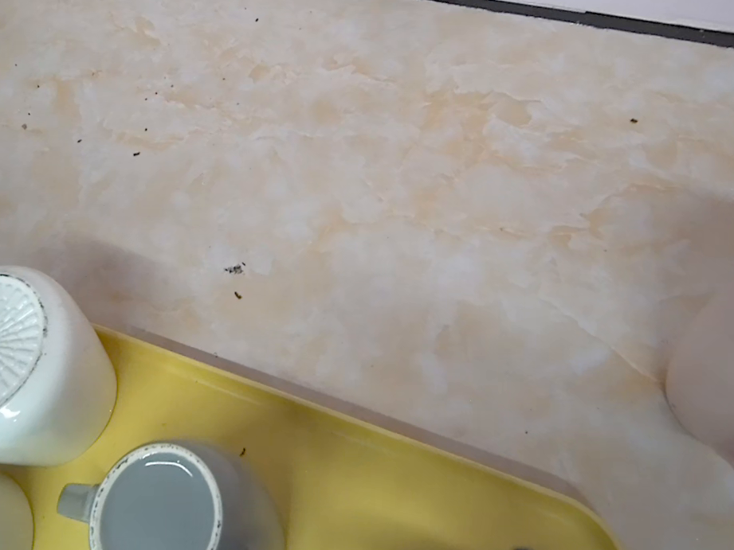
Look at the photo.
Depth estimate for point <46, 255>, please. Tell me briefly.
I'd say 353mm.
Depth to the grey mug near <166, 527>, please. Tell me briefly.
Close to 188mm.
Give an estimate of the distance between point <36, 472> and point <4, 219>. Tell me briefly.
Approximately 192mm.
